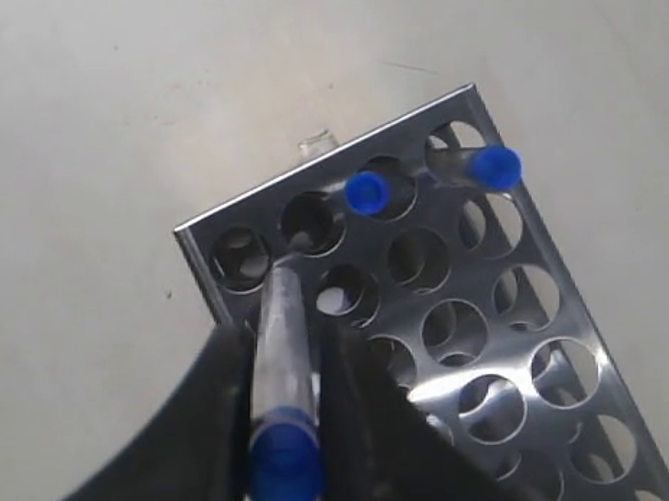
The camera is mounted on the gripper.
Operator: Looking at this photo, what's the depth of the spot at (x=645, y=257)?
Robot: 32.9 cm
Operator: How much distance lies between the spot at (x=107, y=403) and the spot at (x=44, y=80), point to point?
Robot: 14.2 cm
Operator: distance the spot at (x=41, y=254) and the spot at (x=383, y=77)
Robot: 16.8 cm
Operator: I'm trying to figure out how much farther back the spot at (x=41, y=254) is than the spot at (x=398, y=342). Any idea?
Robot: 6.7 cm
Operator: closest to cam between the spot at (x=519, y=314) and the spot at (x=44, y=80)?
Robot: the spot at (x=519, y=314)
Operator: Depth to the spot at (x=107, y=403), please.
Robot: 30.5 cm
